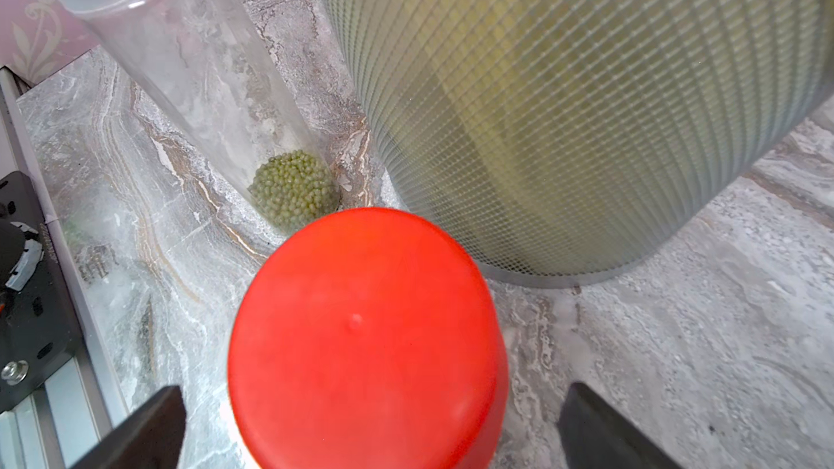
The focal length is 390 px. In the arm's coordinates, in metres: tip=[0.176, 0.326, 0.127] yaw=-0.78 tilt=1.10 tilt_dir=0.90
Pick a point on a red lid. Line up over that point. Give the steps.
Red lid: at (367, 344)
Where the gripper would land: (369, 407)
Offset right in the picture ≈ 0.004 m
Offset up in the picture ≈ 0.009 m
Picture right, in the arm's axes = (cos(yaw), sin(yaw)) = (cos(-0.78), sin(-0.78)) = (0.711, -0.703)
Picture up, in the arm's axes = (-sin(yaw), cos(yaw)) = (0.703, 0.711)
Move = offset right × picture right + offset up × picture up = 0.004 × (0.711, -0.703) + 0.009 × (0.703, 0.711) = (0.009, 0.004) m
New position = tip + move = (0.176, 0.326) + (0.009, 0.004) = (0.185, 0.330) m
Distance to move = √(0.009² + 0.004²) = 0.010 m
Lined up before the move (within 0.02 m)? 0.010 < 0.02, so yes
